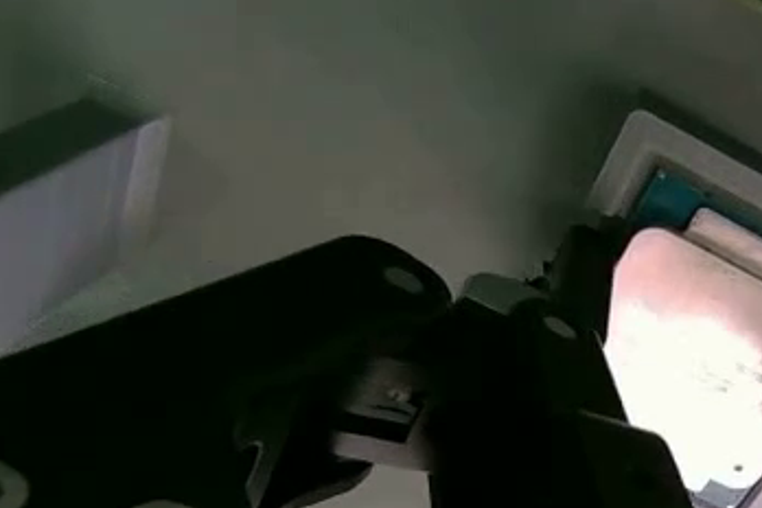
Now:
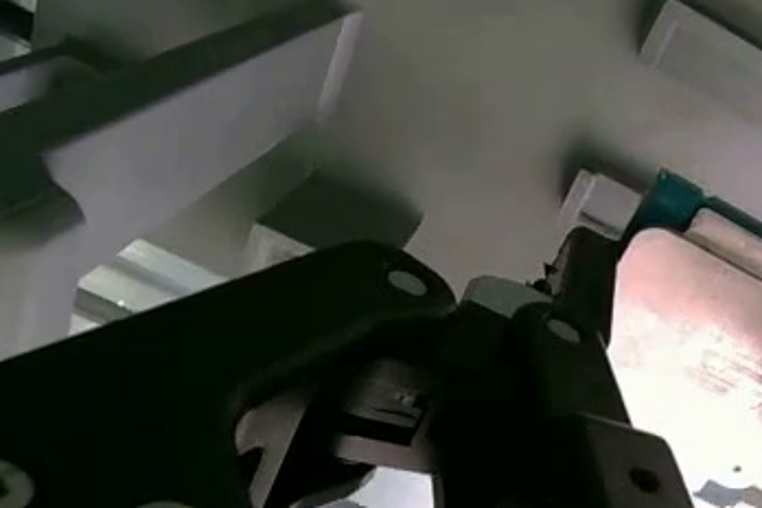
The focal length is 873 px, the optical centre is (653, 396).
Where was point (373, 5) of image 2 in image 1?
[182, 114]
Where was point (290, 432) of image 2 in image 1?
on the gripper
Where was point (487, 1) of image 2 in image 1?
[355, 107]
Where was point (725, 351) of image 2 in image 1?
moved
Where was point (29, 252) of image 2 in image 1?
out of view
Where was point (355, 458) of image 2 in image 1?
on the gripper
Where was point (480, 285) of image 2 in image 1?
on the gripper
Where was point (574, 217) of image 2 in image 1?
hidden
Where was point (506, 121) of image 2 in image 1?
hidden
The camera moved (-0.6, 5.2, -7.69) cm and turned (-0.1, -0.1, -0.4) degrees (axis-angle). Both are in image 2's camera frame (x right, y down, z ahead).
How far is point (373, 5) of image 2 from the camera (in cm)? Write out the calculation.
Match in image 1: (182, 114)
Lens distortion: small
With the camera's turn undone = (182, 114) rotated by (0.1, 0.1, 0.4) degrees = (186, 109)
Disparity in x = 186 - 373 = -187 px
Pixels from centre = 186 - 653 = -467 px
Depth = (focal length × move right - pixels from centre × move ahead) / disparity = (873 × (-0.6) - (-467) × (-7.69)) / (-187) = (-523.8 - 3591.23) / (-187) = -4115.03 / (-187) = 22.0 cm
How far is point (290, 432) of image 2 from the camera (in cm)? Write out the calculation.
Match in image 1: it moves with the camera, so can't triangulate
Depth ≈ 9.4 cm
